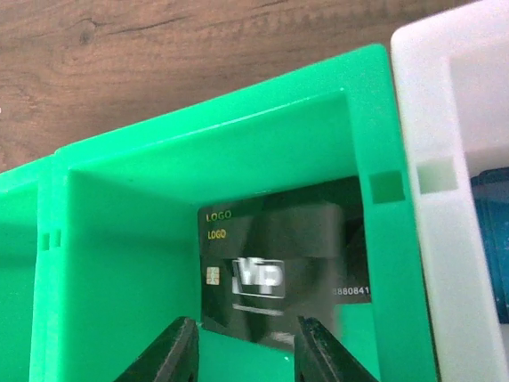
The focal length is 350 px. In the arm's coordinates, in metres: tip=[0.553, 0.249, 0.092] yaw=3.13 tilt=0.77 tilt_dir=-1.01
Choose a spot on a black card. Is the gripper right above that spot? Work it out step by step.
Black card: at (283, 258)
Going straight down, the gripper lands at: (314, 318)
Error right in the picture ≈ -0.013 m
Error up in the picture ≈ 0.027 m
Picture right, in the arm's axes = (cos(yaw), sin(yaw)) = (cos(3.13), sin(3.13)) = (-1.000, 0.012)
Picture up, in the arm's axes = (-sin(yaw), cos(yaw)) = (-0.012, -1.000)
Move = error right × picture right + error up × picture up = -0.013 × (-1.000, 0.012) + 0.027 × (-0.012, -1.000) = (0.013, -0.027) m
Target = tip + move = (0.553, 0.249) + (0.013, -0.027) = (0.566, 0.222) m
Distance to move = √(0.013² + (-0.027)²) = 0.030 m
Lined up (within 0.02 m)? 0.030 ≥ 0.02, so no
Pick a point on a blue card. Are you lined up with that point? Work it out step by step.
Blue card: at (503, 245)
Going straight down, the gripper lands at: (314, 318)
Error right in the picture ≈ 0.071 m
Error up in the picture ≈ 0.029 m
Picture right, in the arm's axes = (cos(yaw), sin(yaw)) = (cos(3.13), sin(3.13)) = (-1.000, 0.012)
Picture up, in the arm's axes = (-sin(yaw), cos(yaw)) = (-0.012, -1.000)
Move = error right × picture right + error up × picture up = 0.071 × (-1.000, 0.012) + 0.029 × (-0.012, -1.000) = (-0.071, -0.028) m
Target = tip + move = (0.553, 0.249) + (-0.071, -0.028) = (0.482, 0.221) m
Distance to move = √((-0.071)² + (-0.028)²) = 0.076 m
Lined up (within 0.02 m)? 0.076 ≥ 0.02, so no
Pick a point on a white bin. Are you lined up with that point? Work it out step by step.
White bin: at (430, 258)
Going straight down, the gripper lands at: (314, 318)
Error right in the picture ≈ 0.047 m
Error up in the picture ≈ 0.021 m
Picture right, in the arm's axes = (cos(yaw), sin(yaw)) = (cos(3.13), sin(3.13)) = (-1.000, 0.012)
Picture up, in the arm's axes = (-sin(yaw), cos(yaw)) = (-0.012, -1.000)
Move = error right × picture right + error up × picture up = 0.047 × (-1.000, 0.012) + 0.021 × (-0.012, -1.000) = (-0.047, -0.020) m
Target = tip + move = (0.553, 0.249) + (-0.047, -0.020) = (0.506, 0.229) m
Distance to move = √((-0.047)² + (-0.020)²) = 0.051 m
Lined up (within 0.02 m)? 0.051 ≥ 0.02, so no
